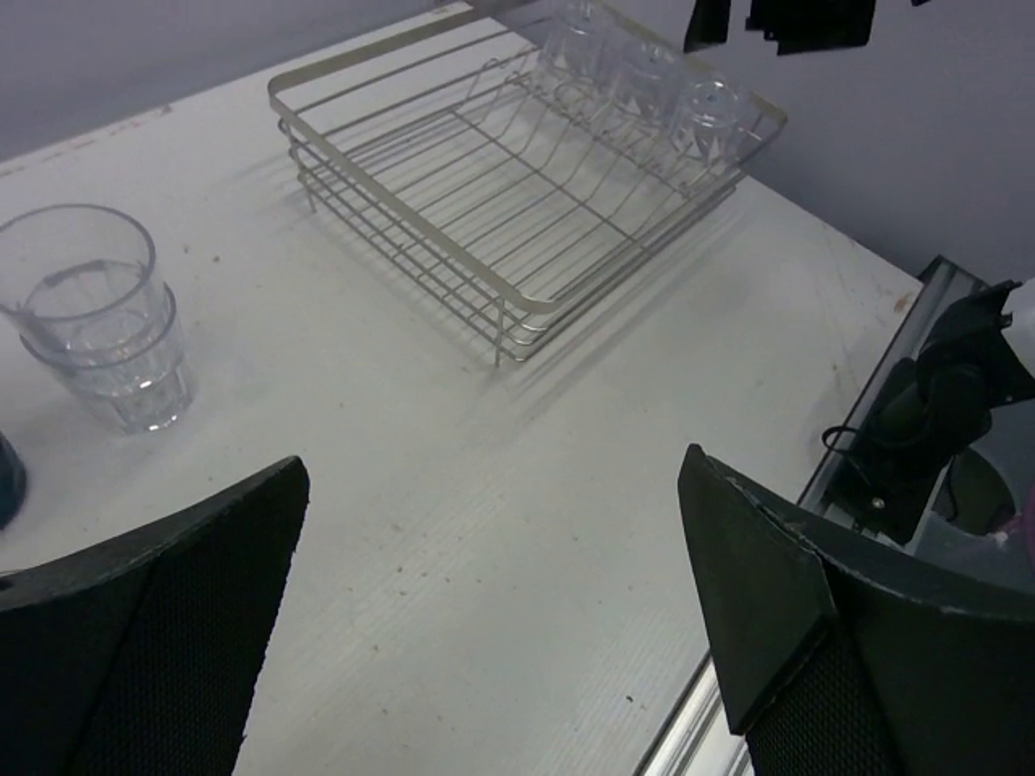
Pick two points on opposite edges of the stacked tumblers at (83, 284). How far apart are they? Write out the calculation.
True span ≈ 13.7 cm
Edges: (69, 205), (109, 423)
Apparent span = √((109 - 69)² + (423 - 205)²) = 222 px
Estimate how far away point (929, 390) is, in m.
0.456
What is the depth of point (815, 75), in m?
0.691
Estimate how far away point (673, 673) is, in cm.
40.7
